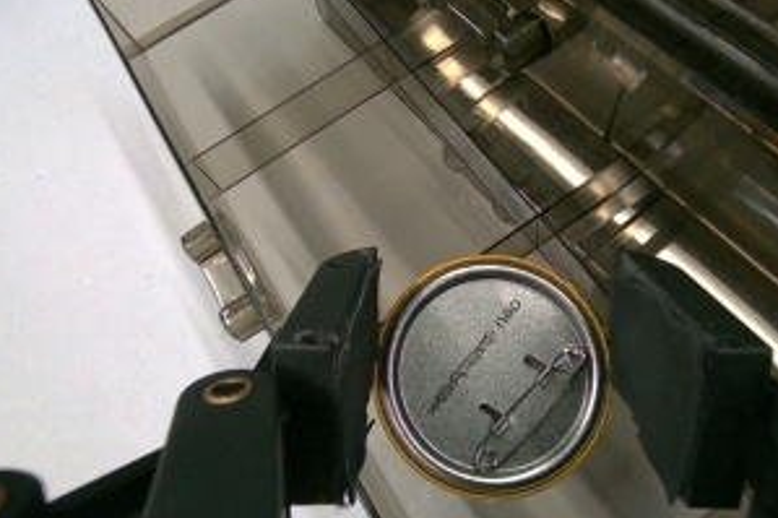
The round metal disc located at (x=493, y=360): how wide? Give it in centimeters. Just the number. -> 3.5
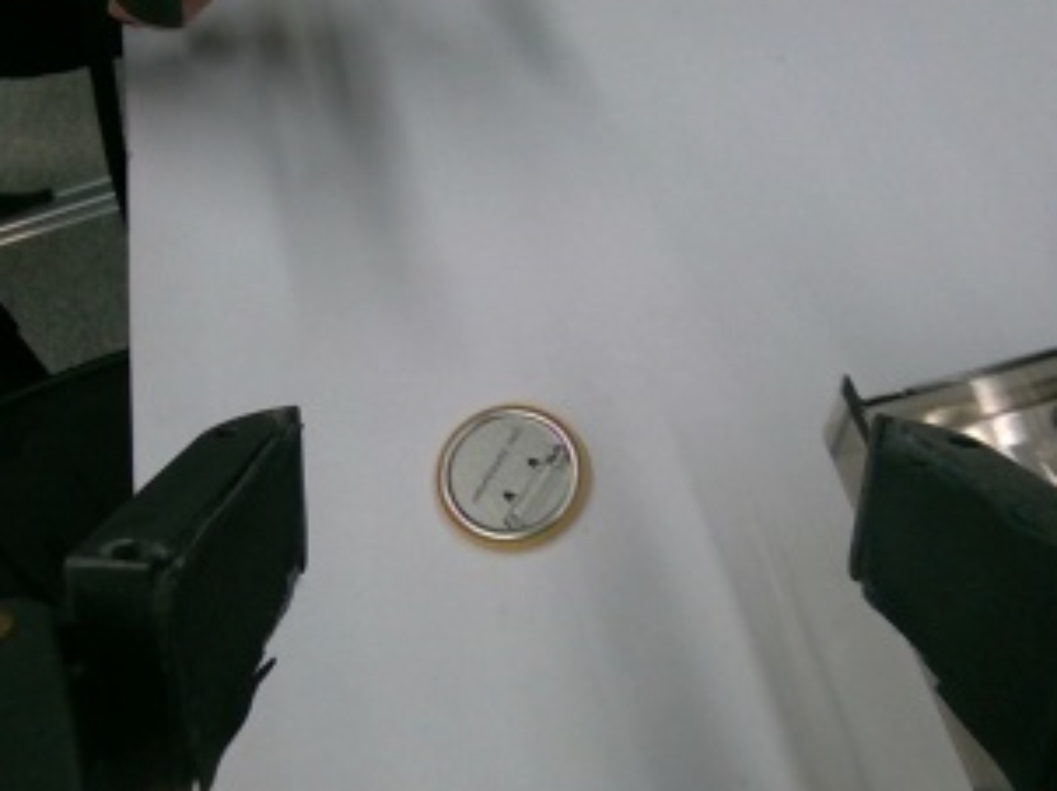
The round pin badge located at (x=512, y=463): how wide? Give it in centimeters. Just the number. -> 4.4
